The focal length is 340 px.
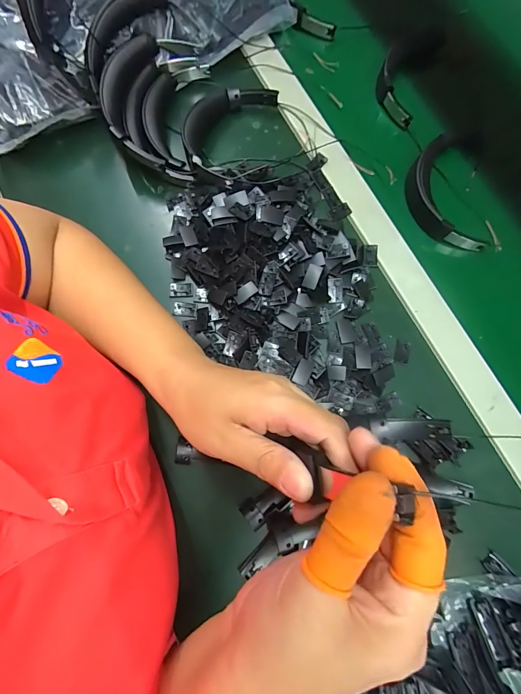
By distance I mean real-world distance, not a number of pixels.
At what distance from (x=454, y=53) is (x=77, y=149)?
0.513 meters

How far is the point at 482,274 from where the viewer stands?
0.464 meters

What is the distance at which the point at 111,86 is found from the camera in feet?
1.188

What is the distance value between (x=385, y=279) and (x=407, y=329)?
6.2cm

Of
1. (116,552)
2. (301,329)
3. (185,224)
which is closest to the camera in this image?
(116,552)

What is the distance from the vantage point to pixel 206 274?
362 millimetres

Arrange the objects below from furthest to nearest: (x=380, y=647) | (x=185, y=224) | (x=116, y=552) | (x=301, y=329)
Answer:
1. (x=185, y=224)
2. (x=301, y=329)
3. (x=116, y=552)
4. (x=380, y=647)

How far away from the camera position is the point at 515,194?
409 millimetres

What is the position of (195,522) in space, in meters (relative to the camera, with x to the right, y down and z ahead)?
(-0.060, 0.163, 0.315)

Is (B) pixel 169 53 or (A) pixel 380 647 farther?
(B) pixel 169 53

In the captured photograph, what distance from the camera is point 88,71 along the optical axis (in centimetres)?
36.6

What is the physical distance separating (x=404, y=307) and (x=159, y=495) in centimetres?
30.6

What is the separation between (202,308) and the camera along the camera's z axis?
367mm

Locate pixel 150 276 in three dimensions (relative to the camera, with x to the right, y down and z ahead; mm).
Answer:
(-121, -78, 378)

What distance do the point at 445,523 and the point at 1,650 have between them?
32.8 centimetres

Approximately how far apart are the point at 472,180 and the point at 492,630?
47.2cm

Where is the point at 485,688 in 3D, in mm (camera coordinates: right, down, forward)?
(187, 284, 283)

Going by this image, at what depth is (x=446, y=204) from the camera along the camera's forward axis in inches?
16.31

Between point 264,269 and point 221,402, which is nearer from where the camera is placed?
point 221,402

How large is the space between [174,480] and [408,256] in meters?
0.336

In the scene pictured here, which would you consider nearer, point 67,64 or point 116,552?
point 116,552

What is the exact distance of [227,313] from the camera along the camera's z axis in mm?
359

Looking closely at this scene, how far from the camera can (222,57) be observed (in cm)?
43.2
